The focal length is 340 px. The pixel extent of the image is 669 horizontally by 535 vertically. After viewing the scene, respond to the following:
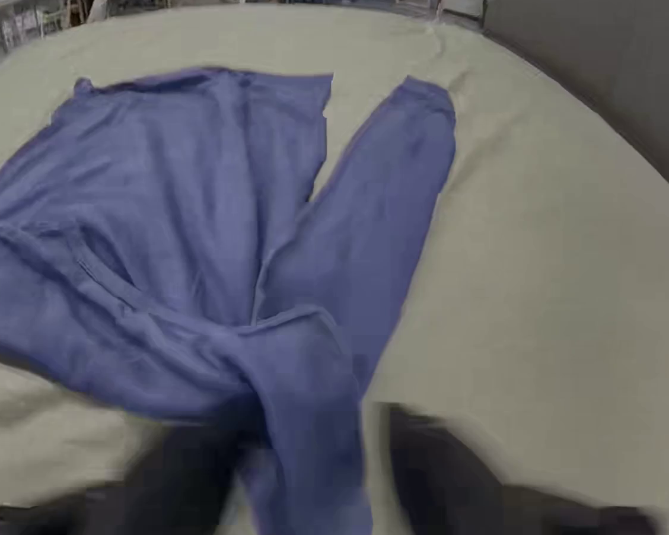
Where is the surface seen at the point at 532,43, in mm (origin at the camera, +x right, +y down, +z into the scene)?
(640, -696, 792)

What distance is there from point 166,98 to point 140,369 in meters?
0.337

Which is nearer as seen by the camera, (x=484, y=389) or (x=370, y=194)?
(x=484, y=389)

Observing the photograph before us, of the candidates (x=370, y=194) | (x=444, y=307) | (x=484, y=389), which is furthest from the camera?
(x=370, y=194)

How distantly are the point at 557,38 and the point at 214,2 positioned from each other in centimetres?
533.2

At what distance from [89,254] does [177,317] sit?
92 millimetres

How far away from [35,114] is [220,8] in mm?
837

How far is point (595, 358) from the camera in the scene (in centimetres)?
20.0

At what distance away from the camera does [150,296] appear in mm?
190

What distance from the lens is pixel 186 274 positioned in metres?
0.204

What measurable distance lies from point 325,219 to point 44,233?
0.754 ft

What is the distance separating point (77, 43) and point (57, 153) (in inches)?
30.13

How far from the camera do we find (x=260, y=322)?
18.9cm

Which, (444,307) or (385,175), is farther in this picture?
(385,175)

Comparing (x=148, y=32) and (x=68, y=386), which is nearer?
(x=68, y=386)

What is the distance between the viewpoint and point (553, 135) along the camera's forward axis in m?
0.445

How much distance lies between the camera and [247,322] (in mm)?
191

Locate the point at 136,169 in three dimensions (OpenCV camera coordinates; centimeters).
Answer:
(-17.6, -8.7, 25.8)

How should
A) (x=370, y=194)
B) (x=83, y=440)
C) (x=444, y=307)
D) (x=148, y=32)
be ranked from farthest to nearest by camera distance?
1. (x=148, y=32)
2. (x=370, y=194)
3. (x=444, y=307)
4. (x=83, y=440)

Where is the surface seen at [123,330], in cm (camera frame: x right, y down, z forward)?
(-12.5, 3.9, 17.2)

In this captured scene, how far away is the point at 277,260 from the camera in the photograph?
0.723 ft

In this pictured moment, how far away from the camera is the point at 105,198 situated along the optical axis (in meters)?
0.235

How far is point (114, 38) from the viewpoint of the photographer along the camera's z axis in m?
0.621
